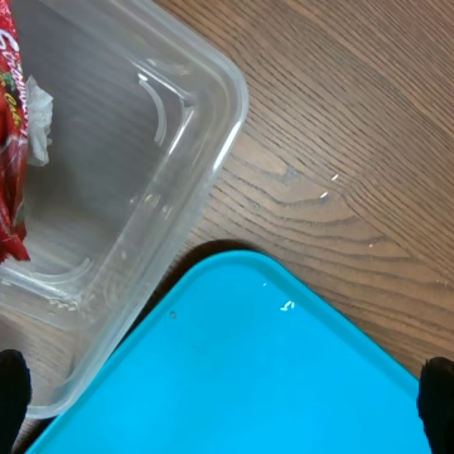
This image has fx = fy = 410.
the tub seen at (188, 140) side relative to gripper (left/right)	left
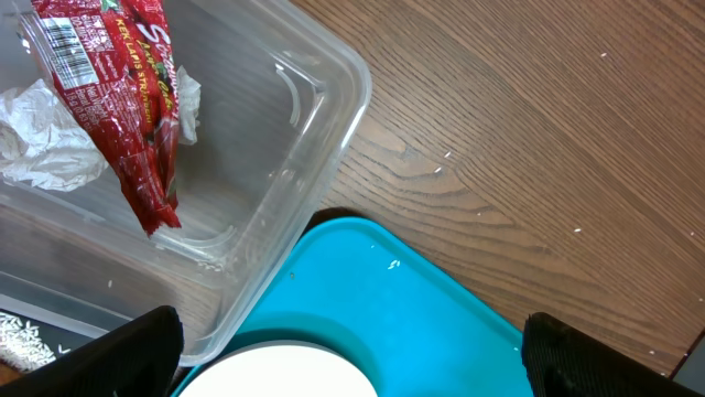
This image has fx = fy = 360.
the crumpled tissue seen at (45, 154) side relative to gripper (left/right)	left
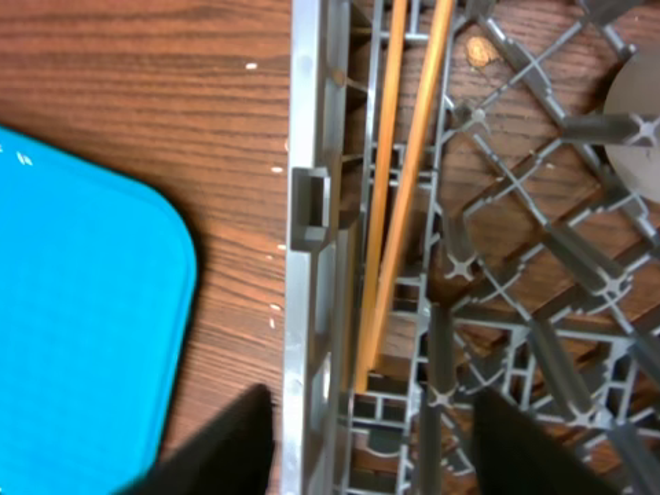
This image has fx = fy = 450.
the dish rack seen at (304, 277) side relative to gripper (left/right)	left
